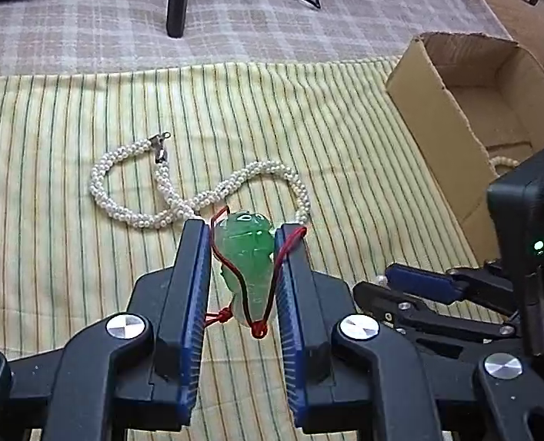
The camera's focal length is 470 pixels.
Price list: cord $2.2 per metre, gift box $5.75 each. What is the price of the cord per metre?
$2.2 per metre

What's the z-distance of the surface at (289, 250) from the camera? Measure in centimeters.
11.4 centimetres

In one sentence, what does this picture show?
It shows a gripper holding a green object on a red cord above a striped cloth, with a white bead necklace and a cardboard box nearby.

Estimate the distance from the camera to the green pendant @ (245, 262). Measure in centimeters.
11.8 centimetres

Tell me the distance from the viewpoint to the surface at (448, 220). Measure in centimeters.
35.4 centimetres

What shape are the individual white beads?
Small and round

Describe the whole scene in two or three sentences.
A dark gripper holds a green, glassy-looking object with a red cord over a striped cloth. A string of small white beads lies in loops on the cloth behind it. An open cardboard box stands on the right, and a checked grey fabric is visible at the top.

